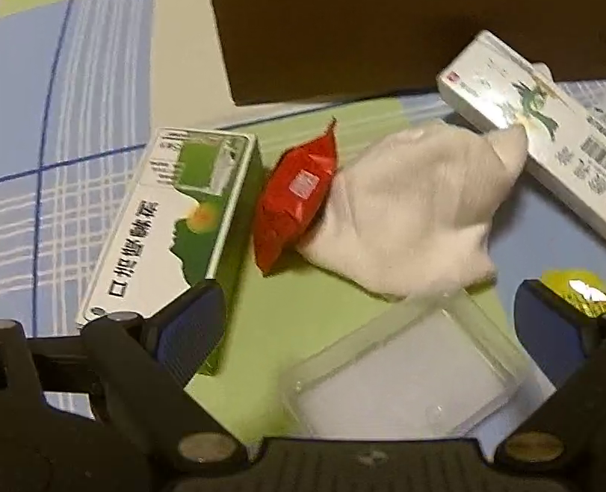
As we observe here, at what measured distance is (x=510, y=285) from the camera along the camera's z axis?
248 mm

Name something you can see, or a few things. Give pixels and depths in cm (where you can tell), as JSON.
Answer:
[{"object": "green-white carton", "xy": [169, 228], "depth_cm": 24.2}, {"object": "long white carton", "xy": [550, 134], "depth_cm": 24.4}, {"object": "white cloth", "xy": [416, 205], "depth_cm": 23.2}, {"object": "checked tablecloth", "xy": [12, 96], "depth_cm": 33.4}, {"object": "clear plastic case", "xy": [402, 377]}, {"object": "red packet", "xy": [297, 197], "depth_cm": 23.8}]

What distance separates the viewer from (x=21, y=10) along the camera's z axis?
382 mm

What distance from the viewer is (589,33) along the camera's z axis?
27.0 cm

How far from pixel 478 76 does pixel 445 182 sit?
72 mm

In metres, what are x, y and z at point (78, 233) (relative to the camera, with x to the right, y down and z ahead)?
(-0.119, -0.003, 0.280)

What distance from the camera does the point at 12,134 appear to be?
0.317 metres

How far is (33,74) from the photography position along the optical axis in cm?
34.3

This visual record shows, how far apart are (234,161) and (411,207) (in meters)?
0.086

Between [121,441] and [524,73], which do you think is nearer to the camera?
[121,441]

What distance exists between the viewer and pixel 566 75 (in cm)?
30.2

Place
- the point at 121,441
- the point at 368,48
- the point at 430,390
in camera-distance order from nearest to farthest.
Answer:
the point at 121,441
the point at 430,390
the point at 368,48

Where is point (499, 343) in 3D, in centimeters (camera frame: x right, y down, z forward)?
(8.5, 4.5, 23.3)

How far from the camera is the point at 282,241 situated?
0.790 ft

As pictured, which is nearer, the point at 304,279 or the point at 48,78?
the point at 304,279

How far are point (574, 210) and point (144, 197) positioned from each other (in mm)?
207

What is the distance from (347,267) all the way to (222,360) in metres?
0.069

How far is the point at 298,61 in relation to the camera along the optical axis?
0.286 meters
